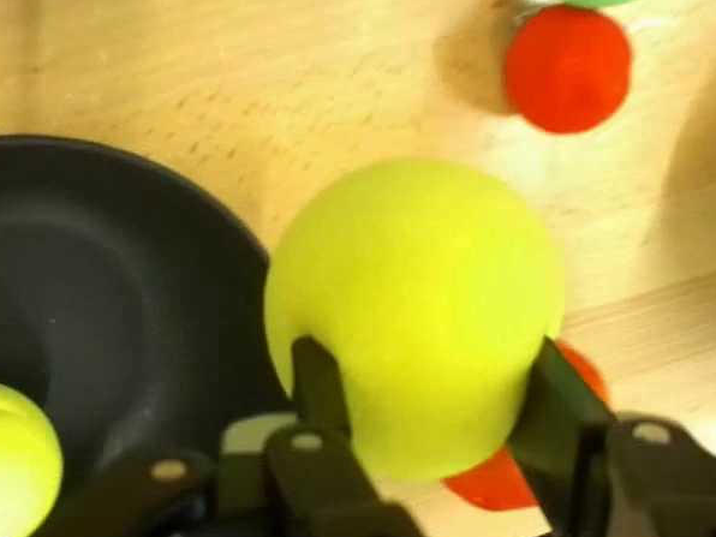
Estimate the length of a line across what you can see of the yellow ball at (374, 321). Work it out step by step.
Actual size ≈ 5.3 cm
Edge pixels: (265, 306), (542, 346)
Size in the image = sqrt((542 - 265)^2 + (346 - 306)^2) = 280 px
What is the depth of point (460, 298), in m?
0.149
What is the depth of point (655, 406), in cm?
39.3
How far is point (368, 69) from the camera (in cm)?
30.1
